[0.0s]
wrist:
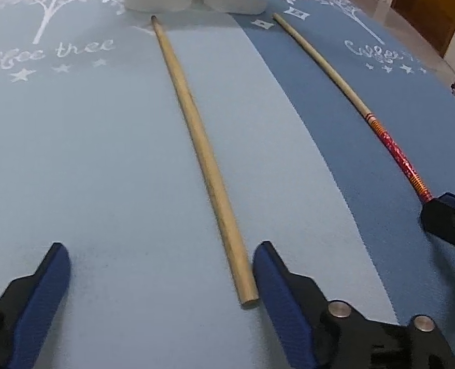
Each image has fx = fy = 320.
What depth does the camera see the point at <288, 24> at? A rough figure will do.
27cm

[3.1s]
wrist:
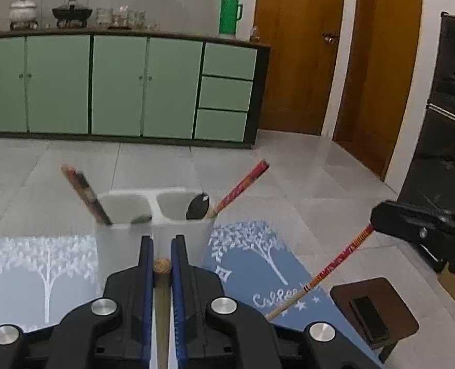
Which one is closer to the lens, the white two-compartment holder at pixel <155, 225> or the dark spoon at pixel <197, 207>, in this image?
the white two-compartment holder

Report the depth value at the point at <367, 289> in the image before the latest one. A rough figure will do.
13cm

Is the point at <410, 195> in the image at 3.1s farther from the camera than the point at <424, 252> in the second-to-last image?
yes

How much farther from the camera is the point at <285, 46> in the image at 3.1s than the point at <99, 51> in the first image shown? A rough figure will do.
241cm

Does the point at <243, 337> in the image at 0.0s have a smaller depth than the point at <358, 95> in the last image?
yes

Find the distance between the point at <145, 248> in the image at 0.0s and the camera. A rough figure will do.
12cm

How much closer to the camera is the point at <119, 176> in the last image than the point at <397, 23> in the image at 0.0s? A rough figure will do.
28cm

